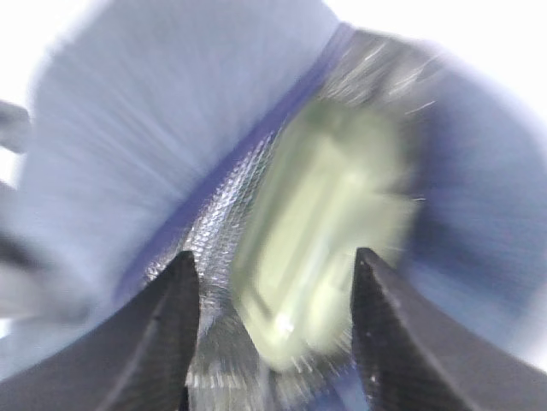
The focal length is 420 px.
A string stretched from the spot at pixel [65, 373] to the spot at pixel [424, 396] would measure 56 mm.
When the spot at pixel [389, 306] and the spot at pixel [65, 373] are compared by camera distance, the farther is the spot at pixel [389, 306].
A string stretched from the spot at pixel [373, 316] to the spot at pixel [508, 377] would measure 34 mm.
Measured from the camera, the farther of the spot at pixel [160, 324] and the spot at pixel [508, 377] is the spot at pixel [160, 324].
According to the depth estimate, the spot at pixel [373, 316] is 95 mm from the camera.
